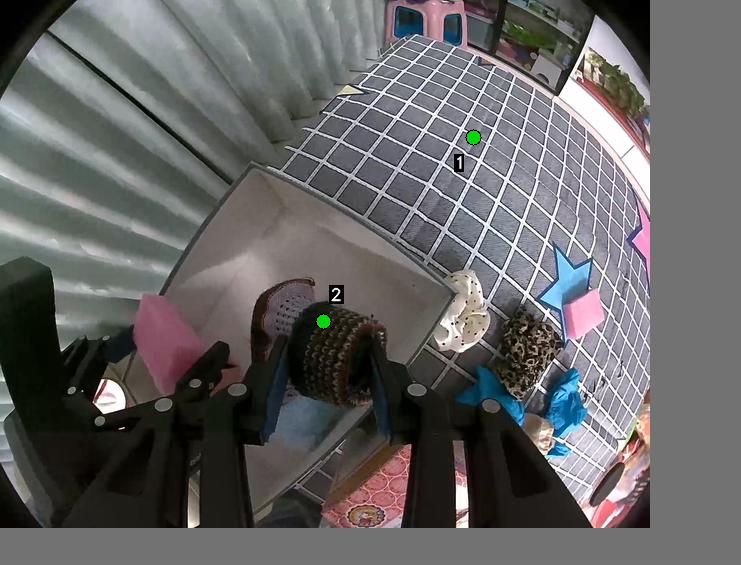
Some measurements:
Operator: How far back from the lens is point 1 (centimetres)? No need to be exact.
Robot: 26
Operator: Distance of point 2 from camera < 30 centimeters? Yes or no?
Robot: Yes.
